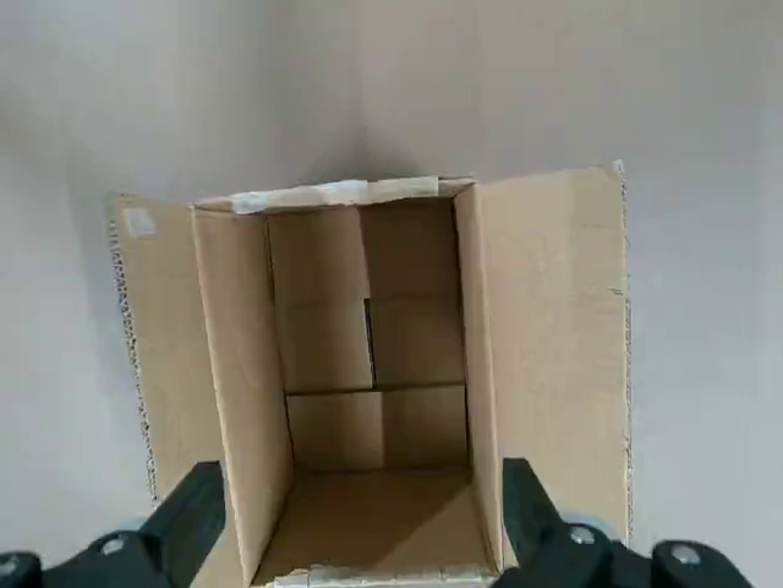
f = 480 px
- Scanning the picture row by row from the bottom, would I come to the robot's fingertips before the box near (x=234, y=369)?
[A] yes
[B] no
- A
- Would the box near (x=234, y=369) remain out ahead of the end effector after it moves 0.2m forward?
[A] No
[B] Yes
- B
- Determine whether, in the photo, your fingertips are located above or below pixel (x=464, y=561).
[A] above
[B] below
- A
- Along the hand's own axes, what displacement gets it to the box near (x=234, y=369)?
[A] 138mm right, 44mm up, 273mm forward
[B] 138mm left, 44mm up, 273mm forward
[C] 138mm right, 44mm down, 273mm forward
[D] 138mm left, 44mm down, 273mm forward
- D
